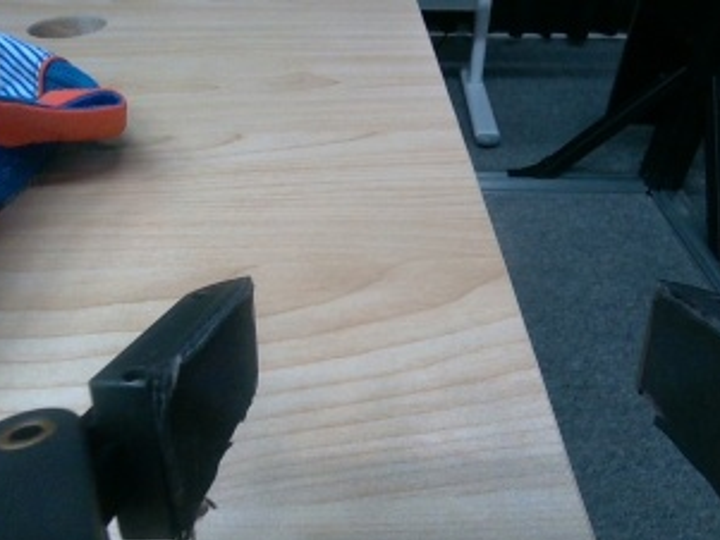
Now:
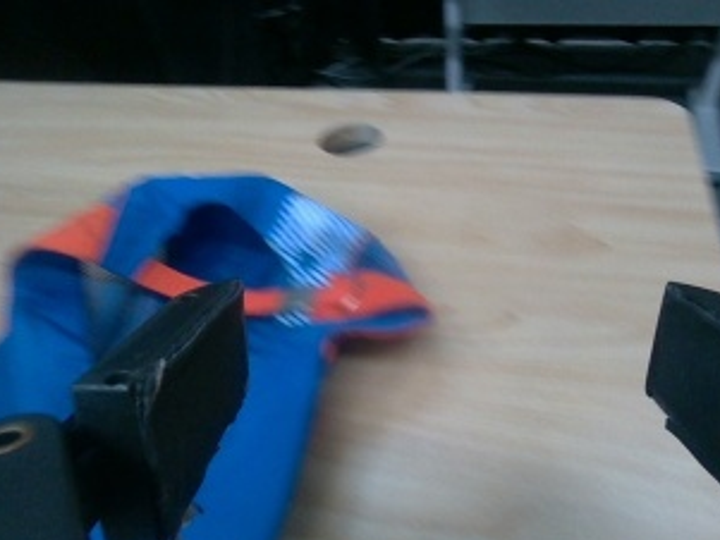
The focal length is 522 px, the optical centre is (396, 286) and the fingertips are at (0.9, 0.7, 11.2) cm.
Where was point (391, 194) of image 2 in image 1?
[113, 64]
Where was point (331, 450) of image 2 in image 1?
[14, 262]
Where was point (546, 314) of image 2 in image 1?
[275, 131]
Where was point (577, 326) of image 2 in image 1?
[306, 135]
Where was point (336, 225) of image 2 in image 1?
[17, 49]
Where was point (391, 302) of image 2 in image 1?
[75, 96]
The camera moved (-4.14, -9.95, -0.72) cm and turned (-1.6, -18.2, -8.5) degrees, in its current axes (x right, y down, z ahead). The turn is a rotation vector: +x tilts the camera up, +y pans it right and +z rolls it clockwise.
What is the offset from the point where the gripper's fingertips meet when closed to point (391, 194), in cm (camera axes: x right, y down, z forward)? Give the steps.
Match in image 1: (113, 64)
Lens distortion: small
Without the rotation = (113, 64) rotated by (1.6, 18.2, 8.5) degrees = (331, 45)
Shift in y = 45 - 194 = -149 px
Pixels from centre = 45 - 286 = -241 px
Depth = (focal length * move down - pixels from centre * move ahead) / shift = (522 * (-9.95) - (-241) * (-0.72)) / (-149) = (-5193.9 - 173.52) / (-149) = -5367.42 / (-149) = 36.0 cm
Right of the camera = (x - centre x) * depth / focal length = (391 - 396) * 36.0 / 522 = -0.3 cm
Down from the camera = (y - centre y) * depth / focal length = (194 - 286) * 36.0 / 522 = -6.3 cm
From the fingertips = (right, down, depth) - fingertips = (-0.3, -6.3, 36.0) - (0.9, 0.7, 11.2) = (-1.2, -7.0, 24.8) cm
If I closed now, would that point be between the fingertips? no
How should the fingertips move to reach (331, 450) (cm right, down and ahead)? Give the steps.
Match in image 1: (14, 262)
Lens distortion: small
Without the rotation = (14, 262) rotated by (1.6, 18.2, 8.5) degrees = (232, 215)
Shift in y = 215 - 450 = -235 px
Pixels from centre = 215 - 286 = -71 px
Depth = (focal length * move down - pixels from centre * move ahead) / shift = (522 * (-9.95) - (-71) * (-0.72)) / (-235) = (-5193.9 - 51.12) / (-235) = -5245.02 / (-235) = 22.3 cm
Right of the camera = (x - centre x) * depth / focal length = (331 - 396) * 22.3 / 522 = -2.8 cm
Down from the camera = (y - centre y) * depth / focal length = (450 - 286) * 22.3 / 522 = 7.0 cm
From the fingertips = (right, down, depth) - fingertips = (-2.8, 7.0, 22.3) - (0.9, 0.7, 11.2) = (-3.7, 6.3, 11.1) cm
If I closed now, would that point be between the fingertips? no
